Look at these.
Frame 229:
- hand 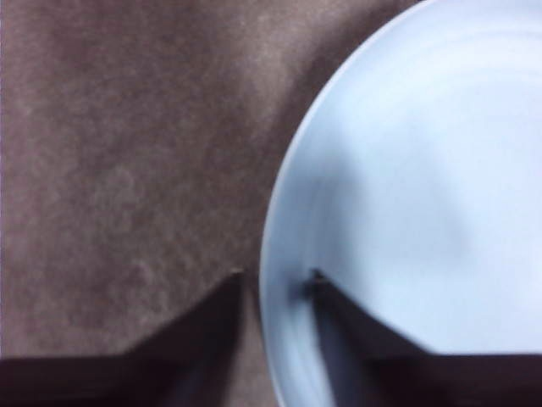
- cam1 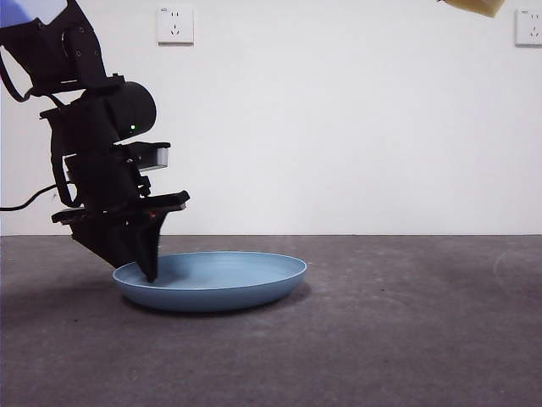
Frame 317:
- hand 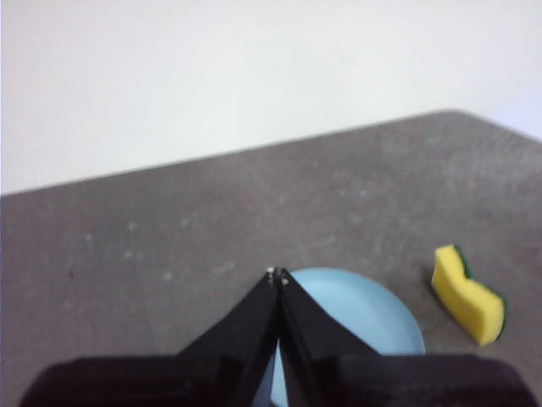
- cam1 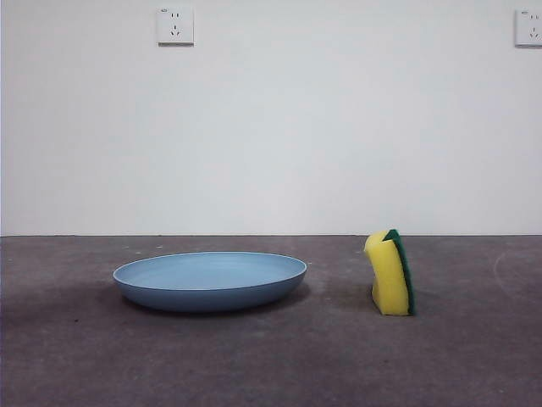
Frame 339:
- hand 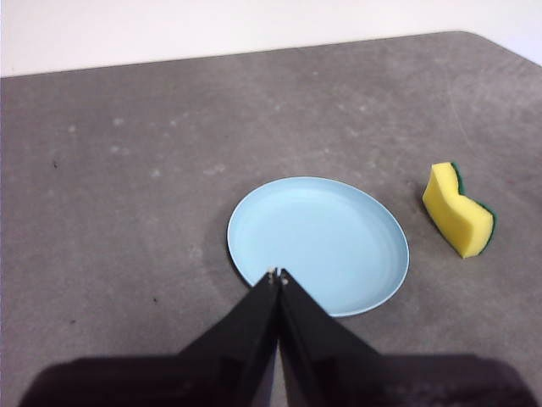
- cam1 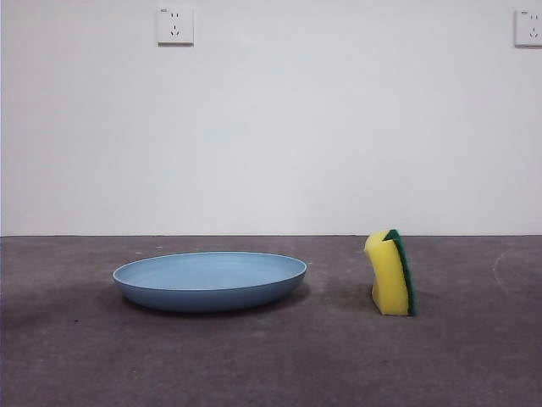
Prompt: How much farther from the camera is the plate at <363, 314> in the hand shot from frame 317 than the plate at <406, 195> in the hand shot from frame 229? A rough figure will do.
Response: 32 cm.

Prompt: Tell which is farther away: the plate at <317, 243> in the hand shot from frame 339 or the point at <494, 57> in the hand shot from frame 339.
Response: The point at <494, 57> in the hand shot from frame 339.

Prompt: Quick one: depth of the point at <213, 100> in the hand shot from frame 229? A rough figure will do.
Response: Around 15 cm.

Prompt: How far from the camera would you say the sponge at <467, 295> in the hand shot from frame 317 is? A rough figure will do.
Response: Around 44 cm.

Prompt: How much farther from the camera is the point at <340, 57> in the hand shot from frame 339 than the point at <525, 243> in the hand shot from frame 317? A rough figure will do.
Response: 25 cm.

